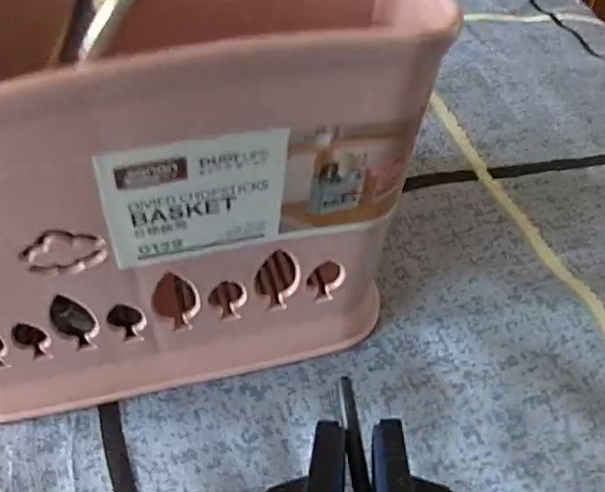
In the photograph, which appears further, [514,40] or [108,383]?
[514,40]

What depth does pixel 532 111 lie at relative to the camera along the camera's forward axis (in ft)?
0.887

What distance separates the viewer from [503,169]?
24.0 centimetres

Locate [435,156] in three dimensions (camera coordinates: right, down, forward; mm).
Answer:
(58, -40, 240)

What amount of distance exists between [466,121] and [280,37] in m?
0.189

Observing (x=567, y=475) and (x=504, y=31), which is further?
(x=504, y=31)

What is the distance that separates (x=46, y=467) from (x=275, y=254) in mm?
92

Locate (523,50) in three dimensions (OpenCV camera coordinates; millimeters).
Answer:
(138, -128, 322)

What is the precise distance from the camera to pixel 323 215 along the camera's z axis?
0.133m

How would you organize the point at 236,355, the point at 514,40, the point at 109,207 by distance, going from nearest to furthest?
1. the point at 109,207
2. the point at 236,355
3. the point at 514,40

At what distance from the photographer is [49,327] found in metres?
0.135

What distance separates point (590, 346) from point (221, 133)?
15.0 cm

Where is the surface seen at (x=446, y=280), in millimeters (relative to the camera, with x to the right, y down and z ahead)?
(52, 12, 195)

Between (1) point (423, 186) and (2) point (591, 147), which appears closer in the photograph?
(1) point (423, 186)

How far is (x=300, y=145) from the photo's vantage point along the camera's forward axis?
0.370 ft

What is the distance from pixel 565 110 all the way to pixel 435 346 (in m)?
0.177

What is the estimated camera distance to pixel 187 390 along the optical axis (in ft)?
0.537

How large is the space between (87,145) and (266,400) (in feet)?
0.315

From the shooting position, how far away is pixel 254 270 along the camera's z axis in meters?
0.142

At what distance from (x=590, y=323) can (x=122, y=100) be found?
0.173 metres

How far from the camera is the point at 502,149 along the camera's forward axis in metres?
0.249

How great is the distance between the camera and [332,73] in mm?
100

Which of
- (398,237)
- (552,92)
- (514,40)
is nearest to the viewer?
(398,237)
